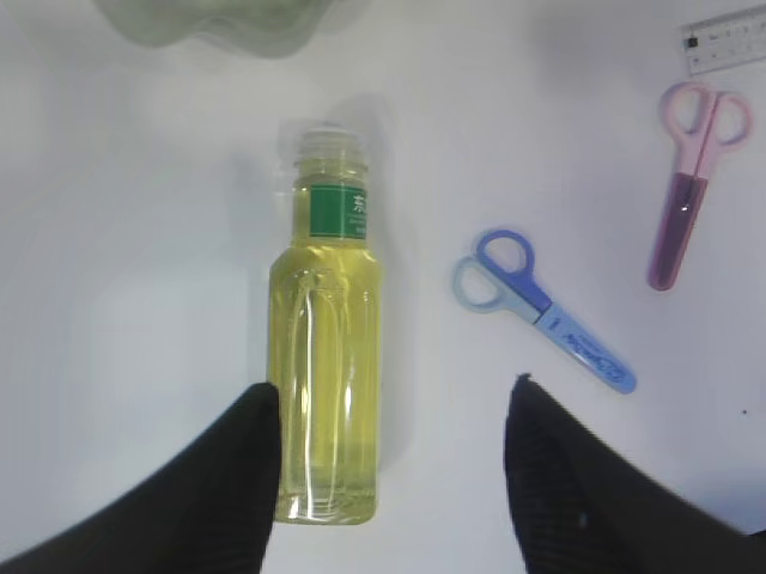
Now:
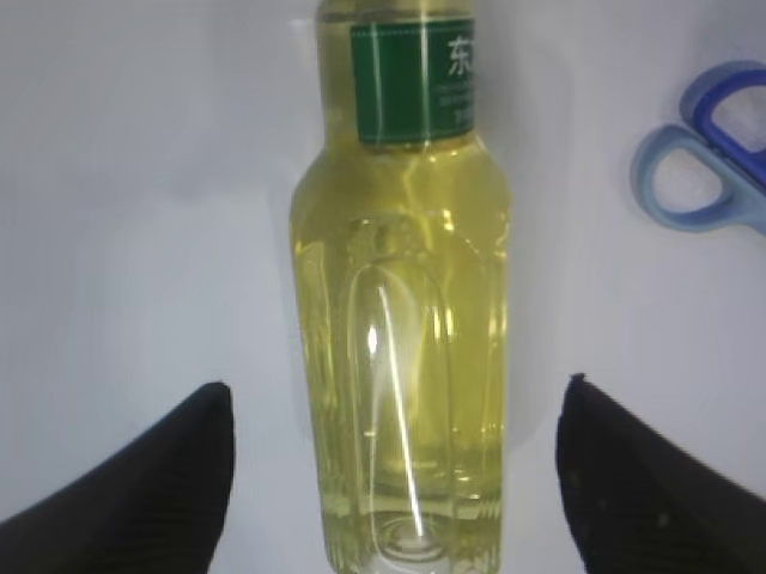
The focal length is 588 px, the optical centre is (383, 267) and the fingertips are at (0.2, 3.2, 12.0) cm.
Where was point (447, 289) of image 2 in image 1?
[350, 310]
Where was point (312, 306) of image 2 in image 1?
[278, 315]
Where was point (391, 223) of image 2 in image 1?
[323, 272]
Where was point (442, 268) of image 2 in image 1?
[348, 298]
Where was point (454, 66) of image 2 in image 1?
[356, 207]
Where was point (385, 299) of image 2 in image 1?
[318, 307]
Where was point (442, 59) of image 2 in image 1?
[350, 203]
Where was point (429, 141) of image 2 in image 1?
[342, 238]
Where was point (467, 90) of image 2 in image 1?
[362, 219]
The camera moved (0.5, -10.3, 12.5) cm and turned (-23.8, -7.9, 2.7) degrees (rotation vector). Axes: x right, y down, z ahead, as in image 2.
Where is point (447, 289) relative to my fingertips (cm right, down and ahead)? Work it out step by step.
Same point in image 1: (350, 310)
Lens distortion: small
With the camera's turn undone = (350, 310) rotated by (23.8, 7.9, -2.7) degrees = (429, 57)
Disparity in y = 57 - 289 = -232 px
Pixels from centre = 57 - 267 = -210 px
Depth = (focal length * move down - pixels from centre * move ahead) / disparity = (588 * (-10.3) - (-210) * 12.5) / (-232) = (-6056.4 - (-2625)) / (-232) = -3431.4 / (-232) = 14.8 cm
Right of the camera = (x - centre x) * depth / focal length = (447 - 383) * 14.8 / 588 = 1.6 cm
Down from the camera = (y - centre y) * depth / focal length = (289 - 267) * 14.8 / 588 = 0.6 cm
From the fingertips = (right, down, depth) - fingertips = (1.6, 0.6, 14.8) - (0.2, 3.2, 12.0) = (1.4, -2.6, 2.8) cm
Would the fingertips close on that exact spot? no
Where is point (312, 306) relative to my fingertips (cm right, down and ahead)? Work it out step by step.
Same point in image 1: (278, 315)
Lens distortion: small
With the camera's turn undone = (278, 315) rotated by (23.8, 7.9, -2.7) degrees = (354, 67)
Disparity in y = 67 - 306 = -239 px
Pixels from centre = 67 - 267 = -200 px
Depth = (focal length * move down - pixels from centre * move ahead) / disparity = (588 * (-10.3) - (-200) * 12.5) / (-239) = (-6056.4 - (-2500)) / (-239) = -3556.4 / (-239) = 14.9 cm
Right of the camera = (x - centre x) * depth / focal length = (312 - 383) * 14.9 / 588 = -1.8 cm
Down from the camera = (y - centre y) * depth / focal length = (306 - 267) * 14.9 / 588 = 1.0 cm
From the fingertips = (right, down, depth) - fingertips = (-1.8, 1.0, 14.9) - (0.2, 3.2, 12.0) = (-2.0, -2.2, 2.9) cm
Would the fingertips close on that exact spot? no
